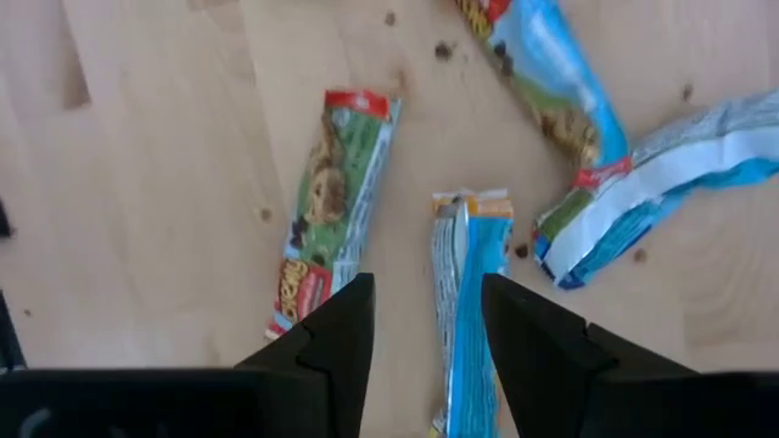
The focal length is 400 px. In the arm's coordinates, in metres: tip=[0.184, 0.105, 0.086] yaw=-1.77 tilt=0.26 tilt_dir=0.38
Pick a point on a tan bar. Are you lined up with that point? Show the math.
Tan bar: pixel (324, 213)
Spot straight below the gripper: (437, 239)
Error right in the picture: about -0.053 m
Error up in the picture: about 0.011 m
Picture right, in the arm's axes = (cos(yaw), sin(yaw)) = (cos(-1.77), sin(-1.77)) = (-0.198, -0.980)
Picture up, in the arm's axes = (-sin(yaw), cos(yaw)) = (0.980, -0.198)
Move = error right * picture right + error up * picture up = -0.053 * (-0.198, -0.980) + 0.011 * (0.980, -0.198) = (0.021, 0.050) m
Goal = tip + move = (0.184, 0.105) + (0.021, 0.050) = (0.205, 0.155) m
Length of the move = sqrt(0.021^2 + 0.050^2) = 0.054 m
Lined up (within 0.02 m)? 0.054 >= 0.02, so no
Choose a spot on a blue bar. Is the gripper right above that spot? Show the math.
Blue bar: pixel (469, 292)
Spot straight below the gripper: (437, 239)
Error right in the picture: about 0.015 m
Error up in the picture: about -0.024 m
Picture right, in the arm's axes = (cos(yaw), sin(yaw)) = (cos(-1.77), sin(-1.77)) = (-0.198, -0.980)
Picture up, in the arm's axes = (-sin(yaw), cos(yaw)) = (0.980, -0.198)
Move = error right * picture right + error up * picture up = 0.015 * (-0.198, -0.980) + (-0.024) * (0.980, -0.198) = (-0.026, -0.010) m
Goal = tip + move = (0.184, 0.105) + (-0.026, -0.010) = (0.158, 0.095) m
Length of the move = sqrt((-0.026)^2 + (-0.010)^2) = 0.028 m
Lined up (within 0.02 m)? 0.028 >= 0.02, so no
